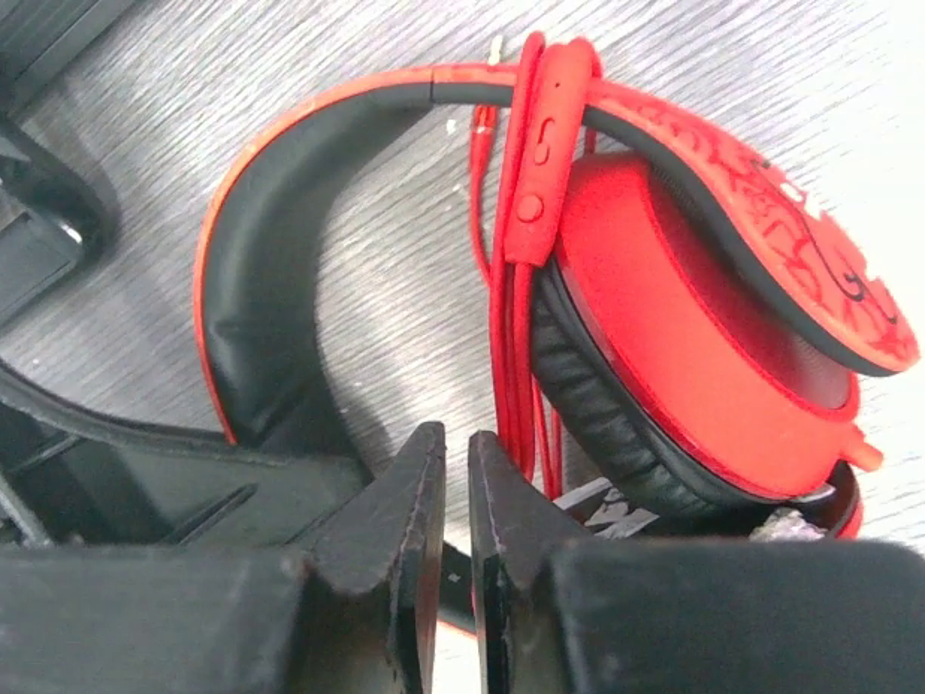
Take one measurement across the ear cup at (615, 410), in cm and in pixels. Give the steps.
Physical size ≈ 5.6 cm
Edge pixels: (532, 316), (710, 516)
Size in the image = √((710 − 532)² + (516 − 316)²) = 268 px
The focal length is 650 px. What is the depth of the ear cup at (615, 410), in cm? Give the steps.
Depth = focal length × physical size ÷ size in the image = 650 × 5.6 ÷ 268 = 13.6 cm
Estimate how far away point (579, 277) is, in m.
0.125
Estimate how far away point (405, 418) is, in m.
0.227
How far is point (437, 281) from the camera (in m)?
0.210
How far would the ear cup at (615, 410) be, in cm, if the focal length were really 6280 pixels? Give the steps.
Depth = focal length × physical size ÷ size in the image = 6280 × 5.6 ÷ 268 = 131.2 cm
